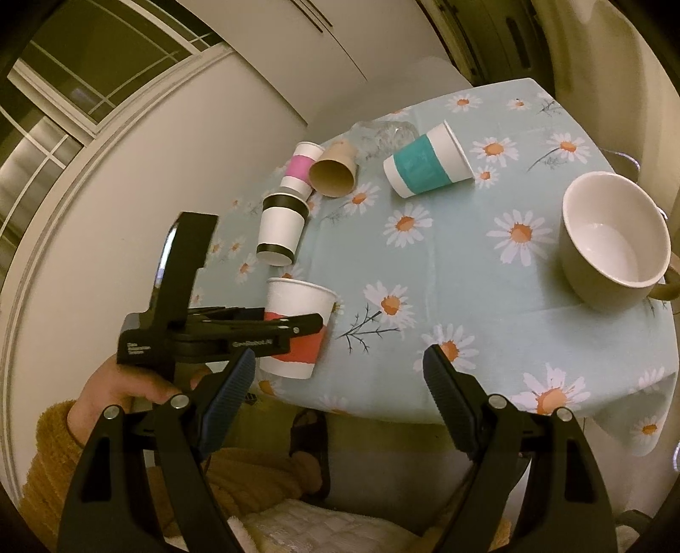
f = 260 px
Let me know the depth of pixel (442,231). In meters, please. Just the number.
0.256
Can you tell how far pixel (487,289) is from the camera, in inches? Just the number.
7.9
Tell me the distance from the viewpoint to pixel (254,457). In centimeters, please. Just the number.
47.2
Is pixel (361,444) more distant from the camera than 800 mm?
no
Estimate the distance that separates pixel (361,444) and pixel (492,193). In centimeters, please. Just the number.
63.9
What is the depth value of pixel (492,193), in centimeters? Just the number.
23.6
